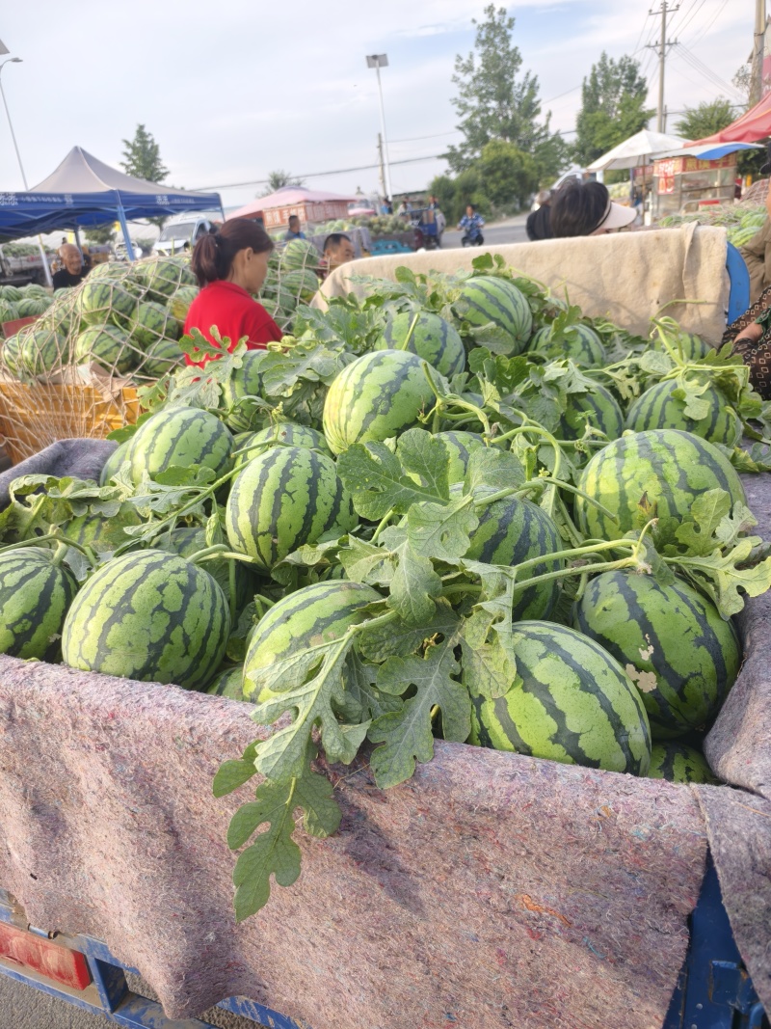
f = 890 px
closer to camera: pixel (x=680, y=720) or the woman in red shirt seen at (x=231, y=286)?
pixel (x=680, y=720)
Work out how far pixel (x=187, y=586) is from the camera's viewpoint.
about 9.4 ft
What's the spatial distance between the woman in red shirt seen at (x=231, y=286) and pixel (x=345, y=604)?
about 6.7 ft
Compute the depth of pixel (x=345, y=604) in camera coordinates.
about 9.1 ft
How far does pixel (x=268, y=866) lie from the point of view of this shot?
about 8.7 ft
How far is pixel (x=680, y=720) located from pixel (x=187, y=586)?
about 5.3 ft
